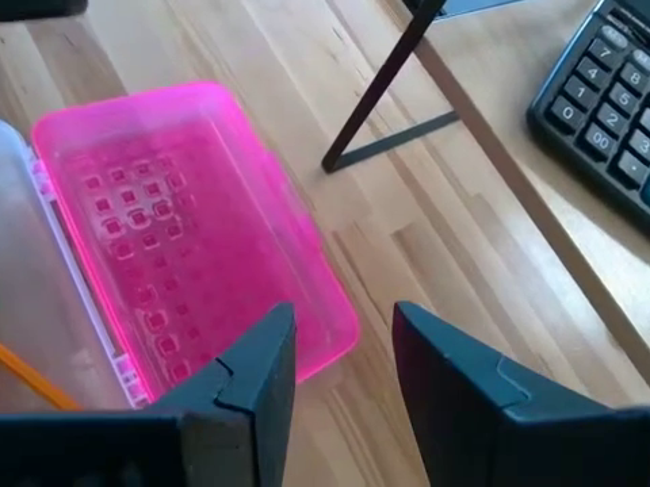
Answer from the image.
the depth at pixel (432, 195)? -> 39.3 cm.
For the log: distance between pixel (129, 43) and the thin black frame rail at (381, 85)? -> 21.0 cm.
Checking: how far is pixel (469, 152) from pixel (615, 81)? -> 19.0 cm.
Of the thin black frame rail at (381, 85) and pixel (129, 43), is the latter farther from the camera? -> Yes.
I need to know which is nearer the camera, pixel (224, 433) or pixel (615, 81). -> Pixel (224, 433).
Let me know the depth of pixel (138, 391). -> 22.4 cm.
